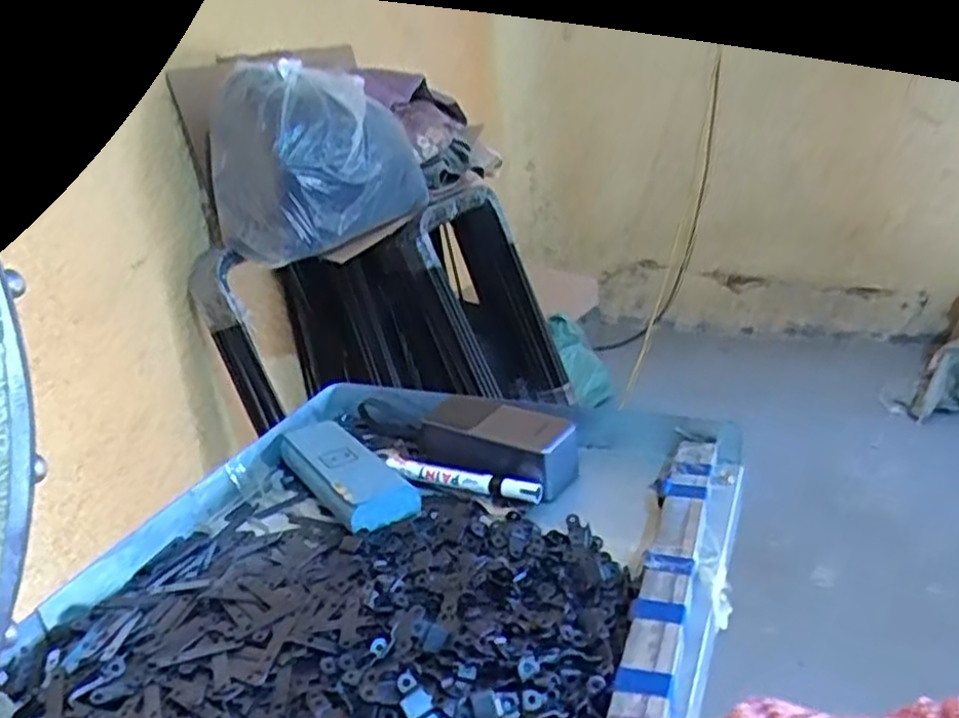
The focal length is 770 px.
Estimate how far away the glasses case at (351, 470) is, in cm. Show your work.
Opposite edges: (288, 431), (397, 521)
Physical size across the view ≈ 12.1 cm
Apparent size = sqrt((397 - 288)^2 + (521 - 431)^2) = 141 px
Distance = focal length * physical size / apparent size = 770 * 12.1 / 141 = 66.1 cm
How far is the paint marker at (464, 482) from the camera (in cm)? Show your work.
Opposite edges: (386, 463), (542, 496)
Physical size across the view ≈ 13.1 cm
Apparent size = sqrt((542 - 386)^2 + (496 - 463)^2) = 159 px
Distance = focal length * physical size / apparent size = 770 * 13.1 / 159 = 63.4 cm
